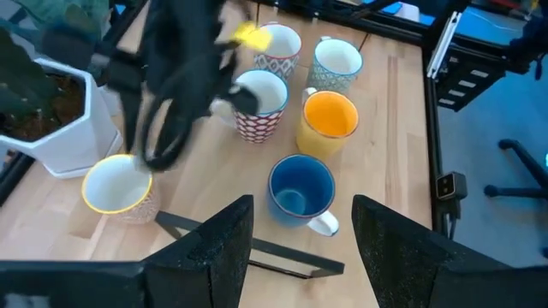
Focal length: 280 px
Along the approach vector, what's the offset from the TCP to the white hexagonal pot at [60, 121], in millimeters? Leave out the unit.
270
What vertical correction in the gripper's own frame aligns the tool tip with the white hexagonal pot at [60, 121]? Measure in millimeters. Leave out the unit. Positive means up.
-26
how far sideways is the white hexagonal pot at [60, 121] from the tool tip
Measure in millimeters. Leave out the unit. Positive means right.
-306
